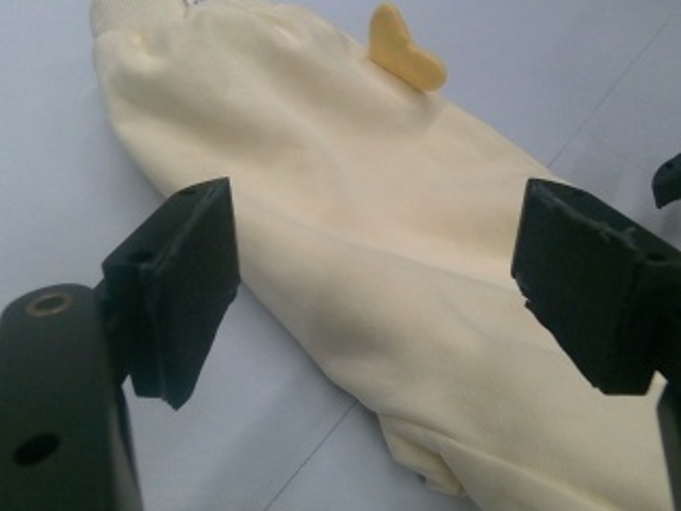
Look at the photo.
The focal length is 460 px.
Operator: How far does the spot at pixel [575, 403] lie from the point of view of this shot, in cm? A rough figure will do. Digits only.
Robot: 16
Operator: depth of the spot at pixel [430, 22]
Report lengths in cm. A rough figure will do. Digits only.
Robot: 32
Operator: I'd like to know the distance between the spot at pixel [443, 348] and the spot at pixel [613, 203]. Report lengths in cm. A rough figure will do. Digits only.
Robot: 16
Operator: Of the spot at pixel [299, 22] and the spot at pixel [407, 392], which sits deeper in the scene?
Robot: spot at pixel [299, 22]
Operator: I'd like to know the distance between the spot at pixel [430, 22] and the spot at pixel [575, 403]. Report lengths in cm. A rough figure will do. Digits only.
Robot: 27
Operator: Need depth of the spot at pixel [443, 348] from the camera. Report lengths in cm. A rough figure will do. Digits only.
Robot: 16
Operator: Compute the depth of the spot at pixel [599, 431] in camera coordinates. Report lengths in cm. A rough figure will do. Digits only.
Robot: 16
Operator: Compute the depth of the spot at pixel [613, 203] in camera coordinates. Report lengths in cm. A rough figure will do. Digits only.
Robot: 25
